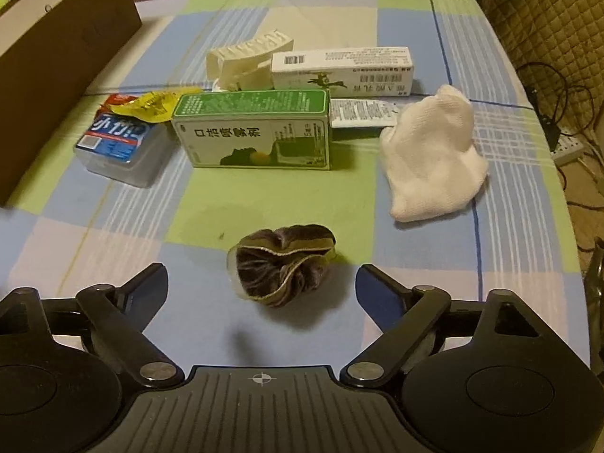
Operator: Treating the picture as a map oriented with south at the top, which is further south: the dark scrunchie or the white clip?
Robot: the white clip
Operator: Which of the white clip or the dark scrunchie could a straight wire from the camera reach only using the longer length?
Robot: the white clip
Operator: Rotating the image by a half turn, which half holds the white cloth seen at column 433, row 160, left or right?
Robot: left
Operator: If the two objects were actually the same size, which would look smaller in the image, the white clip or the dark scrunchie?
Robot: the white clip
